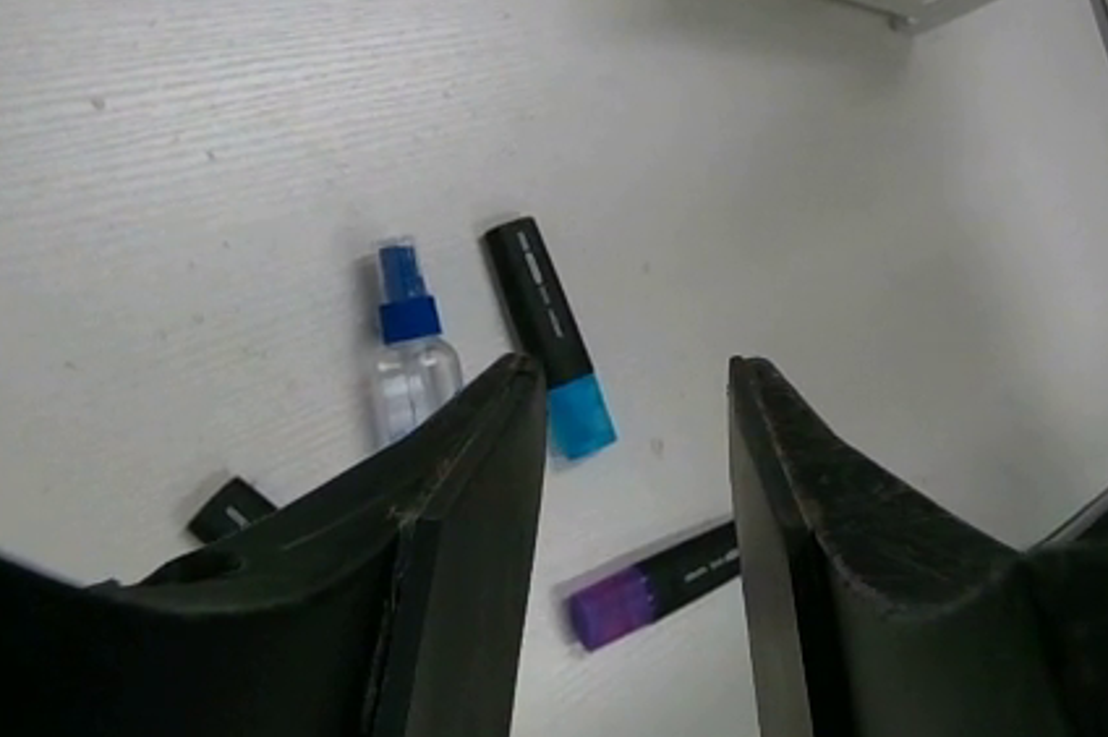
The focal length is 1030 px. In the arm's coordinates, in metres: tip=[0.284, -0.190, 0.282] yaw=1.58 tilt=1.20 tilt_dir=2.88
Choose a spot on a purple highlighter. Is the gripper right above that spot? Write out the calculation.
Purple highlighter: pixel (675, 576)
Where the gripper would land: (245, 452)
Offset right in the picture: about 0.181 m
Offset up in the picture: about -0.051 m
Picture right, in the arm's axes = (cos(yaw), sin(yaw)) = (cos(1.58), sin(1.58)) = (-0.009, 1.000)
Picture up, in the arm's axes = (-sin(yaw), cos(yaw)) = (-1.000, -0.009)
Move = offset right * picture right + offset up * picture up = 0.181 * (-0.009, 1.000) + (-0.051) * (-1.000, -0.009) = (0.049, 0.181) m
New position = tip + move = (0.284, -0.190) + (0.049, 0.181) = (0.333, -0.009) m
Length of the move = sqrt(0.049^2 + 0.181^2) = 0.188 m
Lined up (within 0.02 m)? 0.188 >= 0.02, so no
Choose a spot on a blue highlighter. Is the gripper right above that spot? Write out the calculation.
Blue highlighter: pixel (529, 288)
Where the gripper would land: (245, 452)
Offset right in the picture: about 0.105 m
Offset up in the picture: about 0.069 m
Picture right, in the arm's axes = (cos(yaw), sin(yaw)) = (cos(1.58), sin(1.58)) = (-0.009, 1.000)
Picture up, in the arm's axes = (-sin(yaw), cos(yaw)) = (-1.000, -0.009)
Move = offset right * picture right + offset up * picture up = 0.105 * (-0.009, 1.000) + 0.069 * (-1.000, -0.009) = (-0.070, 0.104) m
New position = tip + move = (0.284, -0.190) + (-0.070, 0.104) = (0.214, -0.086) m
Length of the move = sqrt((-0.070)^2 + 0.104^2) = 0.125 m
Lined up (within 0.02 m)? 0.125 >= 0.02, so no
